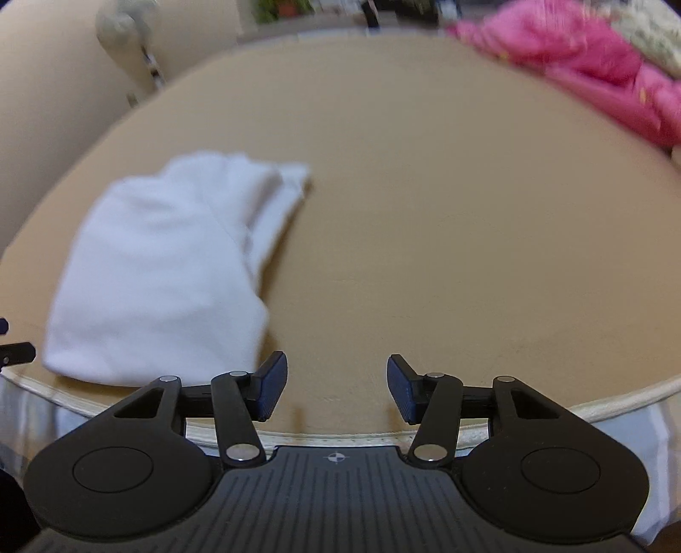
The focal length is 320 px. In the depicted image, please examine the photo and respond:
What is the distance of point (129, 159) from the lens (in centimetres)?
49.3

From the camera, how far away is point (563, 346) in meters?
0.202

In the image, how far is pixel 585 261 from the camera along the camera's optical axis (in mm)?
249

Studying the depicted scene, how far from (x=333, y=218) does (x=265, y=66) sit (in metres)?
0.806

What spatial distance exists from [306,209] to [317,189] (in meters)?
0.035

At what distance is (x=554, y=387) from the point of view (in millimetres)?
184

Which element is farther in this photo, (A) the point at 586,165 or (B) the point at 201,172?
(A) the point at 586,165

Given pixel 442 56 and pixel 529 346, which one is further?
pixel 442 56

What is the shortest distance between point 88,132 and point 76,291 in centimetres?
187.7

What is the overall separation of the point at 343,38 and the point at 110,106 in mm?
1506

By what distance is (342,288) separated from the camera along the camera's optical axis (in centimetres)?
25.5

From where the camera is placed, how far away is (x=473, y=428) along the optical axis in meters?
0.161

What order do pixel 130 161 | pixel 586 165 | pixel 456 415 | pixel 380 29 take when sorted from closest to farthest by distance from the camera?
pixel 456 415
pixel 586 165
pixel 130 161
pixel 380 29

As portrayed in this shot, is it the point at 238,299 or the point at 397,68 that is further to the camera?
the point at 397,68

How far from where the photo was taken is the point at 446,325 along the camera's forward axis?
0.739 feet

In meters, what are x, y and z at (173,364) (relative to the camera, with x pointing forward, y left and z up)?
(0.186, 0.108, -0.052)

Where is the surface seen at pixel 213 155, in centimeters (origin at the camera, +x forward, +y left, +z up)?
(30.8, 13.5, 14.0)

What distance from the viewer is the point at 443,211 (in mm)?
303

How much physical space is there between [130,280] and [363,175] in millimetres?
267

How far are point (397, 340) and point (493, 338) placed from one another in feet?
0.241

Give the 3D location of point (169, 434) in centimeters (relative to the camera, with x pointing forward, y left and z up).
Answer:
(5.9, 3.8, -3.4)

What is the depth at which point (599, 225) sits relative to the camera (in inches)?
10.98

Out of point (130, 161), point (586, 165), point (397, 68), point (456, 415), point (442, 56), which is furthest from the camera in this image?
point (442, 56)
